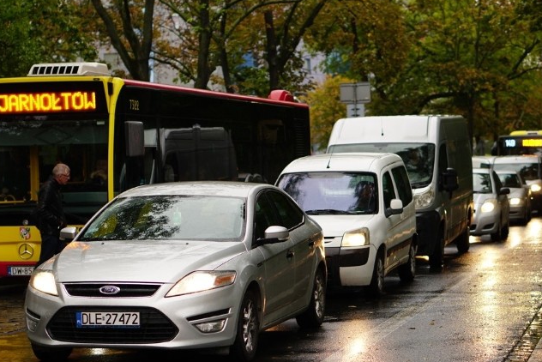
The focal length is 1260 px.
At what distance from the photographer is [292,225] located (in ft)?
38.0

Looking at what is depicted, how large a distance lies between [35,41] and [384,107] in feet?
95.6

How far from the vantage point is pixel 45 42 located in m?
29.9

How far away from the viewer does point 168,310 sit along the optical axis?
9164 mm

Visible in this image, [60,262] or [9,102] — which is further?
[9,102]

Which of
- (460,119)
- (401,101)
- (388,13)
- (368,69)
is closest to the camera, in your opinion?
(460,119)

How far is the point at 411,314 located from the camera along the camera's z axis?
43.4ft

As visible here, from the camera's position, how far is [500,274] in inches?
711

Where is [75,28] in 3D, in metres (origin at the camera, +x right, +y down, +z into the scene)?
(-4.23, -3.28, 27.29)

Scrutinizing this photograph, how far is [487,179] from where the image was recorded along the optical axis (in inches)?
1056

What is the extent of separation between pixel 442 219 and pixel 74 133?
6253 millimetres

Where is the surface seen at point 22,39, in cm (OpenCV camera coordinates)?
(-473, -269, 2409)

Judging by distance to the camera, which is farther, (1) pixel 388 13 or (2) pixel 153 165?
(1) pixel 388 13

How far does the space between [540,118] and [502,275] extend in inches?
2190

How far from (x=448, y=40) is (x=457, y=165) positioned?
34.9 meters

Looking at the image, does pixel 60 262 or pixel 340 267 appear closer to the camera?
pixel 60 262

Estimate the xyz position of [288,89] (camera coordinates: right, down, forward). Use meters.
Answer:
(0.53, -2.77, 38.44)

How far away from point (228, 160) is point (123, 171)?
4.18 metres

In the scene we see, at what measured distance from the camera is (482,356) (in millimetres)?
10141

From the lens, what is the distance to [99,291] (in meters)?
9.29

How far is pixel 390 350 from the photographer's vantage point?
414 inches

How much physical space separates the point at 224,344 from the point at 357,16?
25719 mm

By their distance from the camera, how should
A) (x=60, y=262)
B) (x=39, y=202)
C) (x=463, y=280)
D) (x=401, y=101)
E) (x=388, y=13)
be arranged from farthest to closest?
(x=401, y=101)
(x=388, y=13)
(x=463, y=280)
(x=39, y=202)
(x=60, y=262)
